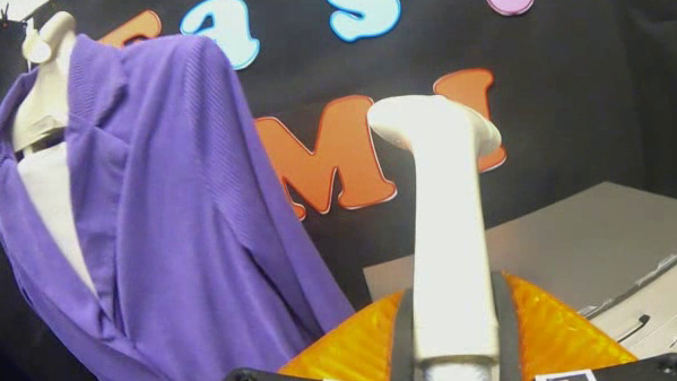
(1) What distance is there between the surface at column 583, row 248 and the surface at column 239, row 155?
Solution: ~0.505 m
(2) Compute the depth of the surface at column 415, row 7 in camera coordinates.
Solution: ~0.932 m
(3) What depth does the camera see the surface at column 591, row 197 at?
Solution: ~0.632 m
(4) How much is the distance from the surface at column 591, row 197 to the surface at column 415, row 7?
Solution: ~0.771 m
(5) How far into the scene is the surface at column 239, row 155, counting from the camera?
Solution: ~0.336 m
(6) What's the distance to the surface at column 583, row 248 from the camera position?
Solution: ~0.478 m
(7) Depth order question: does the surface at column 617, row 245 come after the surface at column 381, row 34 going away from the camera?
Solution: no
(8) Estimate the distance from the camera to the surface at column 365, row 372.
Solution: ~0.090 m
